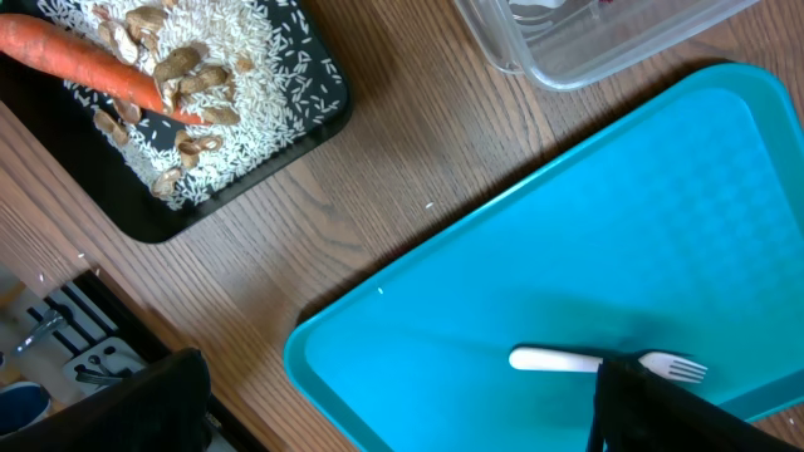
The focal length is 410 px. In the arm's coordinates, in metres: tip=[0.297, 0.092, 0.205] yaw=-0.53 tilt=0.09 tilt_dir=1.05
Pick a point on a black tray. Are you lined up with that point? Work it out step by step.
Black tray: pixel (34, 94)
Where the gripper would land: (403, 168)
Error right in the picture ≈ -0.250 m
Error up in the picture ≈ 0.051 m
Picture right, in the arm's axes = (cos(yaw), sin(yaw)) = (cos(-0.53), sin(-0.53)) = (0.863, -0.506)
Picture up, in the arm's axes = (-sin(yaw), cos(yaw)) = (0.506, 0.863)
Move = error right × picture right + error up × picture up = -0.250 × (0.863, -0.506) + 0.051 × (0.506, 0.863) = (-0.190, 0.171) m
Target = tip + move = (0.297, 0.092) + (-0.190, 0.171) = (0.107, 0.263) m
Length of the move = √((-0.190)² + 0.171²) = 0.256 m
Lined up (within 0.02 m)? 0.256 ≥ 0.02, so no
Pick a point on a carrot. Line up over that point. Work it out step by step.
Carrot: pixel (48, 49)
Where the gripper would land: (403, 168)
Error right in the picture ≈ -0.217 m
Error up in the picture ≈ 0.078 m
Picture right, in the arm's axes = (cos(yaw), sin(yaw)) = (cos(-0.53), sin(-0.53)) = (0.863, -0.506)
Picture up, in the arm's axes = (-sin(yaw), cos(yaw)) = (0.506, 0.863)
Move = error right × picture right + error up × picture up = -0.217 × (0.863, -0.506) + 0.078 × (0.506, 0.863) = (-0.148, 0.177) m
Target = tip + move = (0.297, 0.092) + (-0.148, 0.177) = (0.149, 0.269) m
Length of the move = √((-0.148)² + 0.177²) = 0.231 m
Lined up already (within 0.02 m)? 0.231 ≥ 0.02, so no
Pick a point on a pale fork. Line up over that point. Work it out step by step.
Pale fork: pixel (529, 358)
Where the gripper would land: (403, 168)
Error right in the picture ≈ 0.107 m
Error up in the picture ≈ -0.160 m
Picture right, in the arm's axes = (cos(yaw), sin(yaw)) = (cos(-0.53), sin(-0.53)) = (0.863, -0.506)
Picture up, in the arm's axes = (-sin(yaw), cos(yaw)) = (0.506, 0.863)
Move = error right × picture right + error up × picture up = 0.107 × (0.863, -0.506) + (-0.160) × (0.506, 0.863) = (0.011, -0.192) m
Target = tip + move = (0.297, 0.092) + (0.011, -0.192) = (0.308, -0.100) m
Length of the move = √(0.011² + (-0.192)²) = 0.192 m
Lined up already (within 0.02 m)? 0.192 ≥ 0.02, so no
